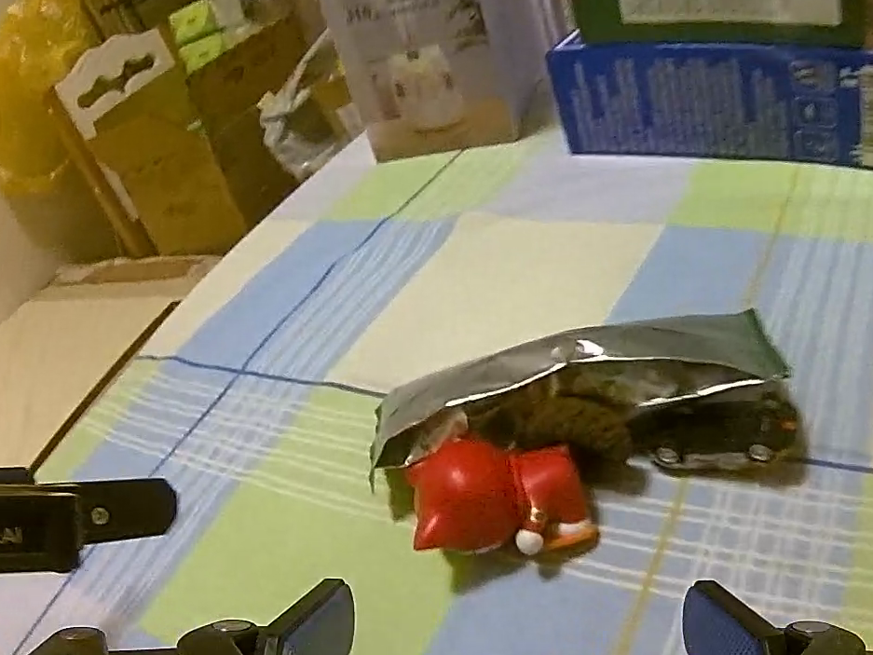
**Suppose a toss meant for the black toy car hit the red toy figurine instead. Did it go wide to the right or left of the target, as seen by the camera?**
left

**To widen the gap between the black toy car and the red toy figurine by moving only the black toy car, should it be shoved left or right in the image?**
right

